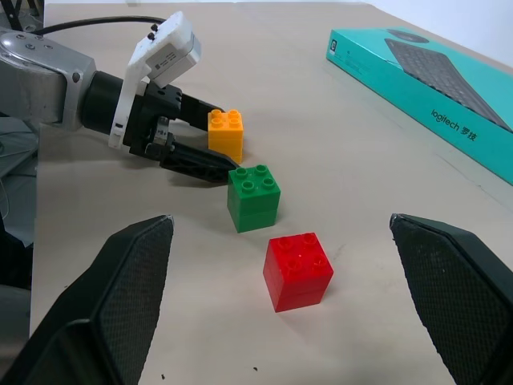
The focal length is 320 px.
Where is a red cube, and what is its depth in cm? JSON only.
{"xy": [298, 269], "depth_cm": 17.4}
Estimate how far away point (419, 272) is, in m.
0.085
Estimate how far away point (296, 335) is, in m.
0.186
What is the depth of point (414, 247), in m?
0.087
